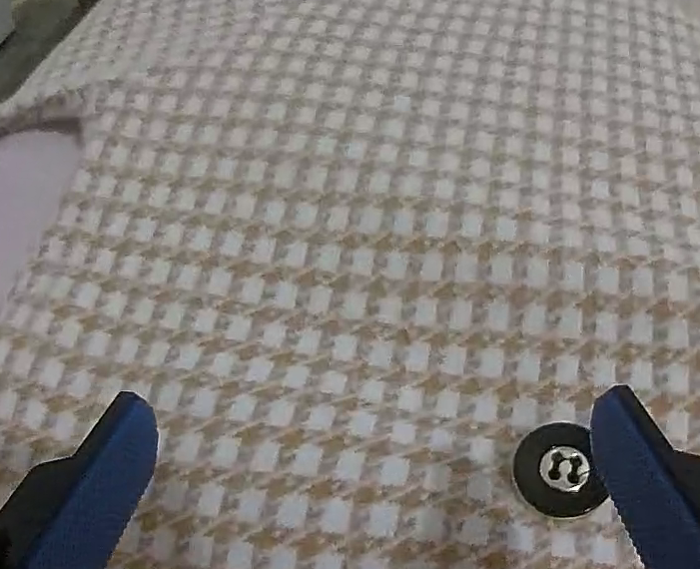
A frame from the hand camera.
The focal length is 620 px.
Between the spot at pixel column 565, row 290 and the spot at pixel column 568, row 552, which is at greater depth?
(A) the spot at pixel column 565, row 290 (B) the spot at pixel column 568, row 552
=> (A) the spot at pixel column 565, row 290
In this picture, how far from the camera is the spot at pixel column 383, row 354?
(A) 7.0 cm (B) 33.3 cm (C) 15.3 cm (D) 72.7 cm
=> (C) 15.3 cm
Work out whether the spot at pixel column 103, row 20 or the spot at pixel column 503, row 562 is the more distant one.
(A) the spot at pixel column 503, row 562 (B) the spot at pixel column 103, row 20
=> (B) the spot at pixel column 103, row 20
